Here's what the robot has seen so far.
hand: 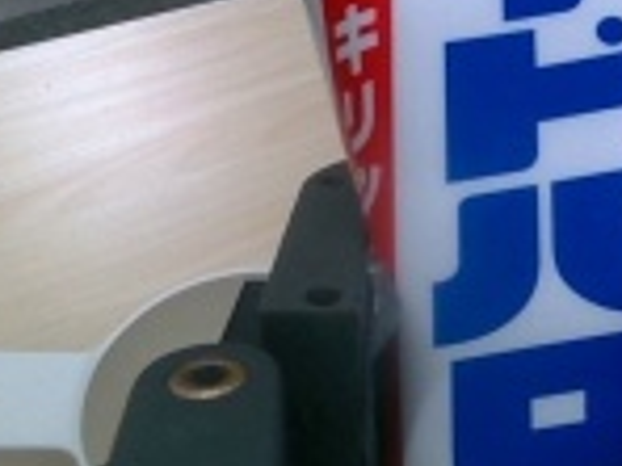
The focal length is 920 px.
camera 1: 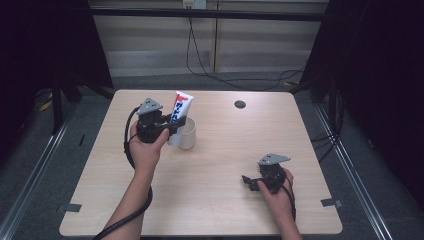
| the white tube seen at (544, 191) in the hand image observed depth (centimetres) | 8.0 |
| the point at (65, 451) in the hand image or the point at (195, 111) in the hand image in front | point at (65, 451) in the hand image |
